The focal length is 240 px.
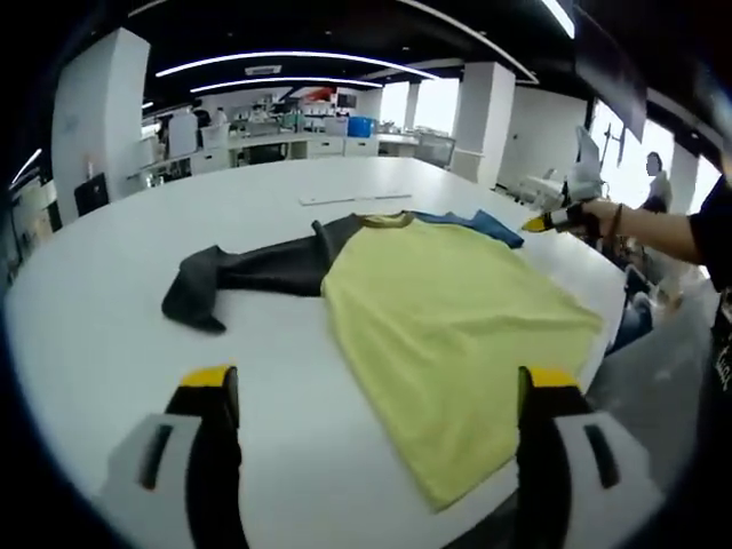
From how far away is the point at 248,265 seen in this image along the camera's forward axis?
28.6cm

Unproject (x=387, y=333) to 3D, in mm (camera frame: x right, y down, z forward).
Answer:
(12, 65, 236)

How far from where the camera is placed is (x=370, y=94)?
6166 millimetres

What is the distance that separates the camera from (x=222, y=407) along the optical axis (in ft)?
0.209

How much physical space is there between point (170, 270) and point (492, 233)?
1.925 feet

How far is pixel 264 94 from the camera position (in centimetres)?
477.3

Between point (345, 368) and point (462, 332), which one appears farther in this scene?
point (462, 332)

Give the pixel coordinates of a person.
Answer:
[709, 252]

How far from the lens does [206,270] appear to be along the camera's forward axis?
23.4 centimetres

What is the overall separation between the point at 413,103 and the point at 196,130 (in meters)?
5.889

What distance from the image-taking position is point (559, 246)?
0.494 metres

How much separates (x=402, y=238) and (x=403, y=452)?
32.7cm

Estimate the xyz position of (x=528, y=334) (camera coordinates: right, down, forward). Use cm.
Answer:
(18.8, 8.1, 24.4)

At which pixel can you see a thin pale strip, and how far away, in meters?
(355, 198), 0.571 meters

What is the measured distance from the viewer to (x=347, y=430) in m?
0.153

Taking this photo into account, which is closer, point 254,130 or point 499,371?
point 499,371

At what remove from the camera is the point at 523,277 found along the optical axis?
13.70 inches

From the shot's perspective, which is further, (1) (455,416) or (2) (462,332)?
(2) (462,332)

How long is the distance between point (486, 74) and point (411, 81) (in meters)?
3.027

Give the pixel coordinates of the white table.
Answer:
(103,320)
